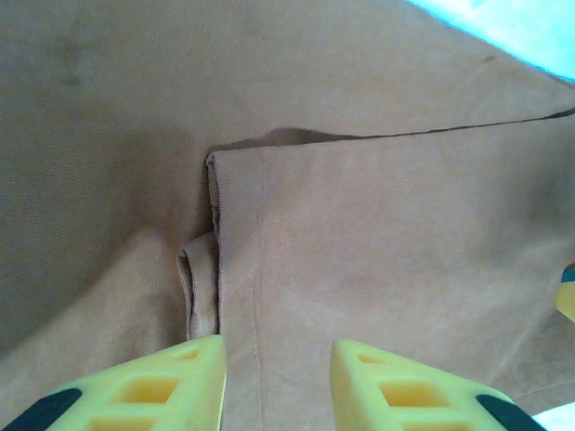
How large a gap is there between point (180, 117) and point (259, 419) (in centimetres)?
15.1

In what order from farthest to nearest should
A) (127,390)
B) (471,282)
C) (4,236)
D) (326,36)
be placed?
1. (471,282)
2. (326,36)
3. (4,236)
4. (127,390)

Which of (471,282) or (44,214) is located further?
(471,282)

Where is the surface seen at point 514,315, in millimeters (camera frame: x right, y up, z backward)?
(170, -75, -274)

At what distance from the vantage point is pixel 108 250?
0.489 ft

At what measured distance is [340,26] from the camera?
187mm

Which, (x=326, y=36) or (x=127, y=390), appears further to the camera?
(x=326, y=36)

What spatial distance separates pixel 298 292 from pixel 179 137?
0.308ft

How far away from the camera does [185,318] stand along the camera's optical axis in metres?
0.16

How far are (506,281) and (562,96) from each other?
0.14 meters

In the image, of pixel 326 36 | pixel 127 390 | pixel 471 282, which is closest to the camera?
pixel 127 390

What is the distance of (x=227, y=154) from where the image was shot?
16.3 cm

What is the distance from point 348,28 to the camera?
0.622 ft

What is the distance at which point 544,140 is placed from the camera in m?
0.27

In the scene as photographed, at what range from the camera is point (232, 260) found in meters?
0.16

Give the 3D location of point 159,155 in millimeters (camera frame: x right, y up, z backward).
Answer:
(-55, 26, -156)

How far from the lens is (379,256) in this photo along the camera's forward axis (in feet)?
0.68

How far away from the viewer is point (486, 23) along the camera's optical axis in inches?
9.08

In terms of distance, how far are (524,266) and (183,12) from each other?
10.94 inches

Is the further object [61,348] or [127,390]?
[61,348]

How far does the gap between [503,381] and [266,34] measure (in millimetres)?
291

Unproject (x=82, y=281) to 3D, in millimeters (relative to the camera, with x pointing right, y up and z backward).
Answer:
(-84, -27, -146)

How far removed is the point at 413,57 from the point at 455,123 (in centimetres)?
5.0
